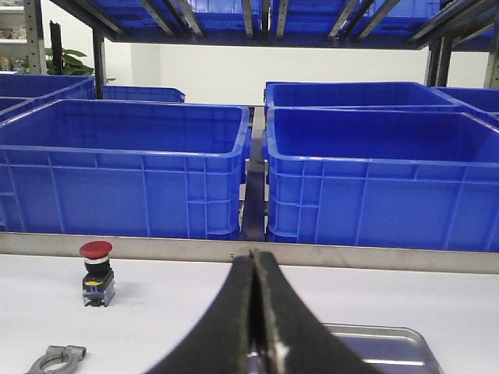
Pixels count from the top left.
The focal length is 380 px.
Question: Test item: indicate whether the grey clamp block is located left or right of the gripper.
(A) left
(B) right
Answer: (A)

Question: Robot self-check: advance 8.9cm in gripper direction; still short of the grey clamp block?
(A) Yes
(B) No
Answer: (A)

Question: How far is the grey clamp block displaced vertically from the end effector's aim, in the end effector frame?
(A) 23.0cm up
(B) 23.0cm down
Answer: (B)

